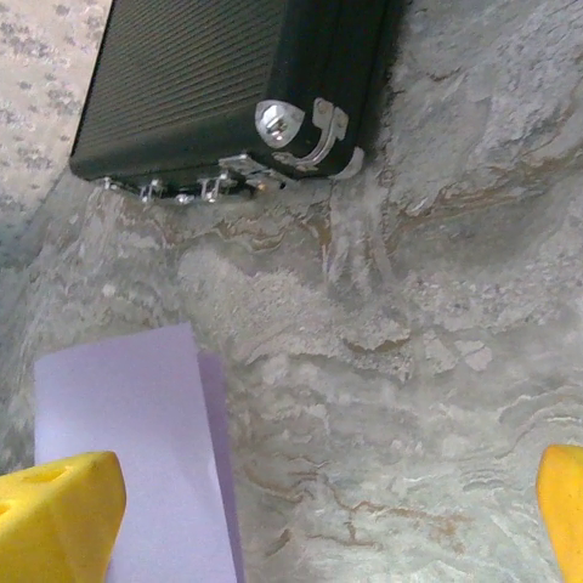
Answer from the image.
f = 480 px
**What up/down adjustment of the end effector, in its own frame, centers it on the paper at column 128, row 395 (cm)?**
6.8 cm down

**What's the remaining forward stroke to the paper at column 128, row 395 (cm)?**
about 11.3 cm

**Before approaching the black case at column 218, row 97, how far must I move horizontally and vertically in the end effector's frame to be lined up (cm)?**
5.6 cm to the left and 5.9 cm up

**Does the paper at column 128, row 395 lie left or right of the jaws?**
left

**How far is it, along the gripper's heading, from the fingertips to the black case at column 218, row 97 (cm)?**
about 19.4 cm

